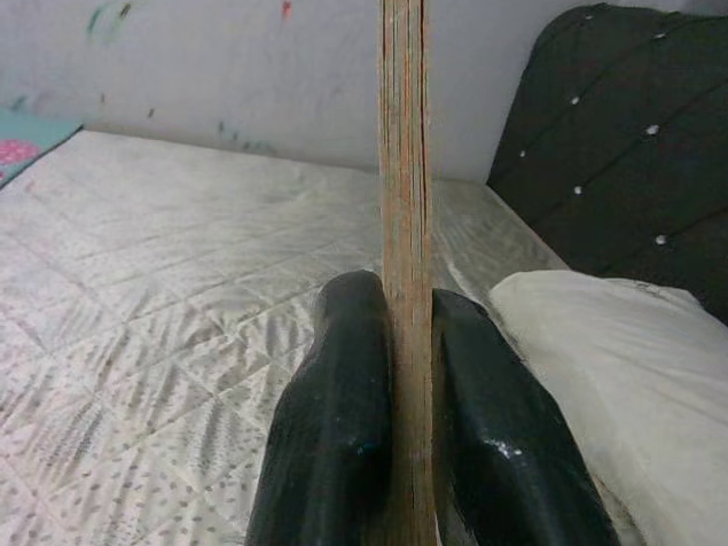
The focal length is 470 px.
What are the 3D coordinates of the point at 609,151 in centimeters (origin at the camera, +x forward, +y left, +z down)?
(101.1, -53.7, -26.5)

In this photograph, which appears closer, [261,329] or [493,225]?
[261,329]

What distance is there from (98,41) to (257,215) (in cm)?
62.8

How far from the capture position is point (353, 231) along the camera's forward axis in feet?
3.429

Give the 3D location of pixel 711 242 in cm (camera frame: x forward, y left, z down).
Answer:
(79.5, -59.9, -5.2)

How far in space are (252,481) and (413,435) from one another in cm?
48.0

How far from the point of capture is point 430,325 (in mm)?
78

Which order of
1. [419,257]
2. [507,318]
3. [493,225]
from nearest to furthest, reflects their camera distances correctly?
1. [419,257]
2. [507,318]
3. [493,225]

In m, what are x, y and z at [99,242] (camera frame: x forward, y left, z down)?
(0.812, 0.459, -0.053)

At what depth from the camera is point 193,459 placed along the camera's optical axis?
50.3 centimetres

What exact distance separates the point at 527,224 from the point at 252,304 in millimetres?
830

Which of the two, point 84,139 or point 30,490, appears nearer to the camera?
point 30,490

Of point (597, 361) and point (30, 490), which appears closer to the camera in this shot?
point (30, 490)

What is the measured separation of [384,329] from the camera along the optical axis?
0.249ft

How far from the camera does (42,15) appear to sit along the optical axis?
1.107 m

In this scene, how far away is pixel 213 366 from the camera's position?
0.622 meters

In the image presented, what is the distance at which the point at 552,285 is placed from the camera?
78.9 cm

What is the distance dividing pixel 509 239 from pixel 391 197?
3.796 feet

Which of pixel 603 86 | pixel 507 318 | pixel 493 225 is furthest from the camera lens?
pixel 493 225

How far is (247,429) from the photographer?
1.801ft

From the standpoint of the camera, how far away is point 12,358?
0.570 meters

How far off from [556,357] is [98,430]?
1.976 feet

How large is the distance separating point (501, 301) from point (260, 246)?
464 mm
